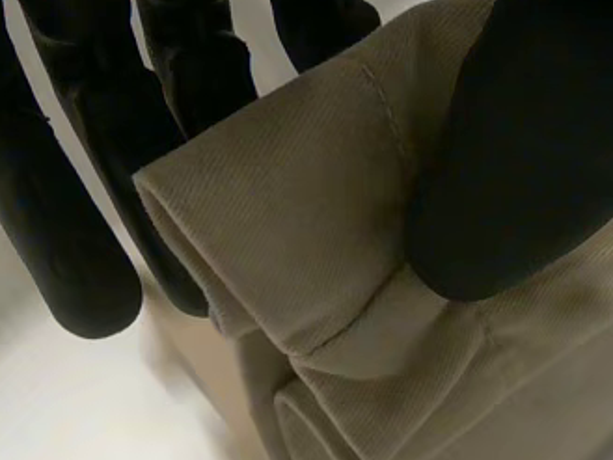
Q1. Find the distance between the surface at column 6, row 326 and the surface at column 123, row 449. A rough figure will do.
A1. 31 cm

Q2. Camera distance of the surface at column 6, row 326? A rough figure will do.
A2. 66 cm

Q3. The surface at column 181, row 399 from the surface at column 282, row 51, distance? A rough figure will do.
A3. 42 cm

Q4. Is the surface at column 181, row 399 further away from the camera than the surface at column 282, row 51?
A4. Nope

